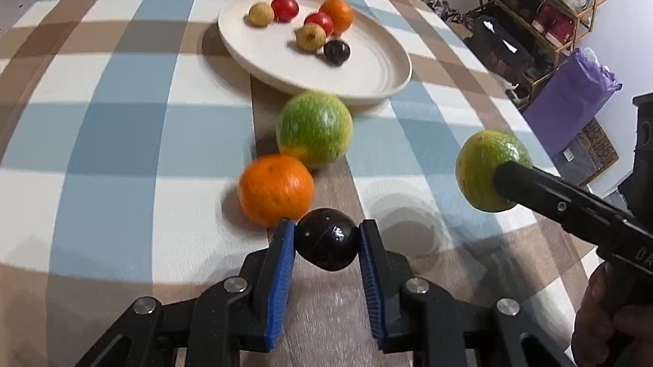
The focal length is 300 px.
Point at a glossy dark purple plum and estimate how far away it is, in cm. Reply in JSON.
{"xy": [325, 234], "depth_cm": 11.8}
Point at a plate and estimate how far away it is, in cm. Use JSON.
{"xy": [377, 70], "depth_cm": 35.0}
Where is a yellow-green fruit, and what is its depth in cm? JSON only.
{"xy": [487, 150], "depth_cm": 16.6}
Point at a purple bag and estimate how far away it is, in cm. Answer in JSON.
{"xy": [582, 85], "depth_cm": 107.0}
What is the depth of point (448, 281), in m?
0.201
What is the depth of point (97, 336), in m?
0.106
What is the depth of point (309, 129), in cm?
19.9
